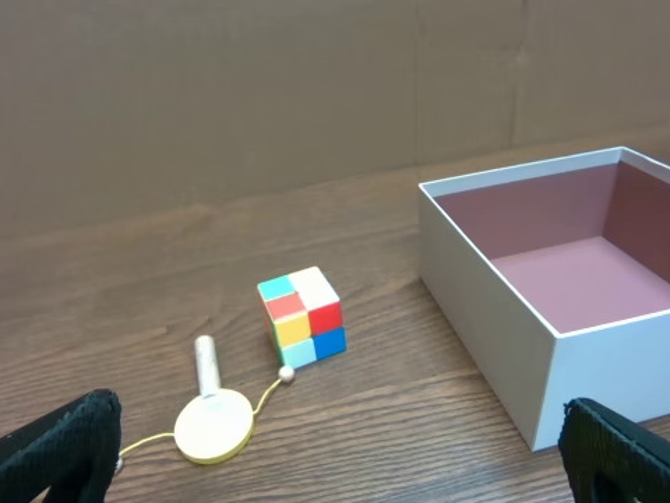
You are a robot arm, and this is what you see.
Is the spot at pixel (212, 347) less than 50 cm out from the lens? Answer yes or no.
Yes
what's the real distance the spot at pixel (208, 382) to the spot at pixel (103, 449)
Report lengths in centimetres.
23.4 cm
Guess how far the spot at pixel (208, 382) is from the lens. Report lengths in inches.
12.4 in
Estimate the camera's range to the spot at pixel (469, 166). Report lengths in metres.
0.617 m
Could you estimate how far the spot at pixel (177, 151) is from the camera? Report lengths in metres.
0.563 m
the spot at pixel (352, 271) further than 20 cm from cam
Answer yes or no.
Yes
